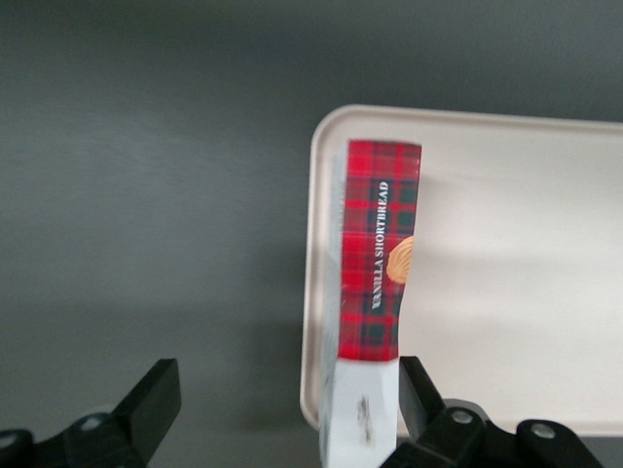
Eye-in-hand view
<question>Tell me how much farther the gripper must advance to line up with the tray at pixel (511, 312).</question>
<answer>Roughly 156 mm.</answer>
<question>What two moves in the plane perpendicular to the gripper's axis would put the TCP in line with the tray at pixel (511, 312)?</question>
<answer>Right by 183 mm / down by 37 mm.</answer>
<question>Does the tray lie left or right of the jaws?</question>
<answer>Right.</answer>
